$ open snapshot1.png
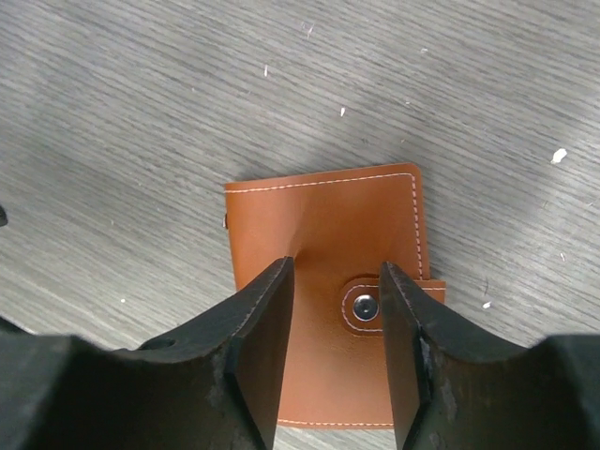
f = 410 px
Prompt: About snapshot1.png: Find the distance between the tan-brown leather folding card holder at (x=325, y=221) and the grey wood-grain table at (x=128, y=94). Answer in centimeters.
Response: 10.5 centimeters.

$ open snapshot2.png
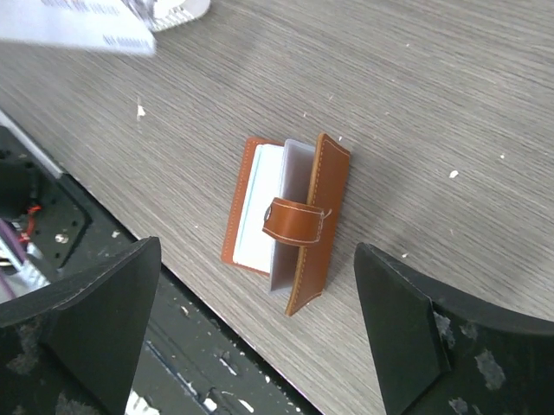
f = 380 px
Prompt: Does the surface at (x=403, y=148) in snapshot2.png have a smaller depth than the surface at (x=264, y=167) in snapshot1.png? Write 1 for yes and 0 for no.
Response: 0

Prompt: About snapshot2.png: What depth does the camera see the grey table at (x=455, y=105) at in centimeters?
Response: 25.0 centimeters.

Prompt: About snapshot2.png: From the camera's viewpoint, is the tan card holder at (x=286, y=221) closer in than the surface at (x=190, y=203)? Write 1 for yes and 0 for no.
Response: 1

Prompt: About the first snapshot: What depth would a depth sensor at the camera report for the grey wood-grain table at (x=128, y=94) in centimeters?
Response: 18.3 centimeters.

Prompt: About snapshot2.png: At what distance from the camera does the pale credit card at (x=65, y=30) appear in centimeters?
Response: 21.0 centimeters.

